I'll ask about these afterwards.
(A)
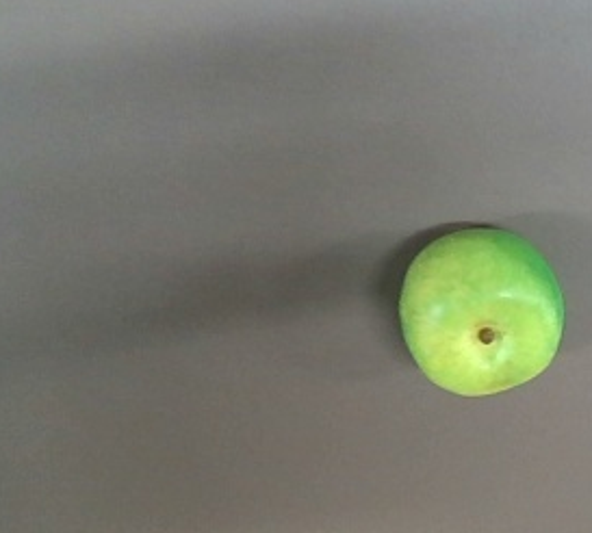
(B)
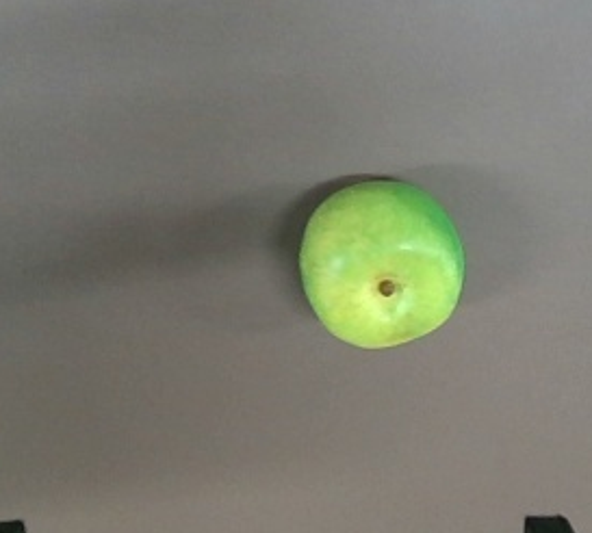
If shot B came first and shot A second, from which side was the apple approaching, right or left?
Left

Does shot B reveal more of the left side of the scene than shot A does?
No

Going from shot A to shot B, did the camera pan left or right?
Right

